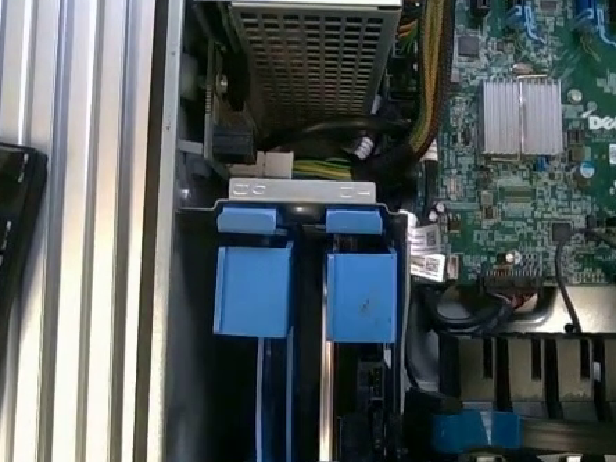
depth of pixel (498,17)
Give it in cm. Around 30 centimeters.
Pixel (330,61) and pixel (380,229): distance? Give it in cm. Around 8 centimeters.
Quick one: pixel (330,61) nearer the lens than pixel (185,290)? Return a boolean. False
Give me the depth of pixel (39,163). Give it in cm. Around 31 centimeters.
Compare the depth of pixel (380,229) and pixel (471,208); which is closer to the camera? Pixel (380,229).
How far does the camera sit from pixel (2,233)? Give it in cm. Around 29 centimeters.
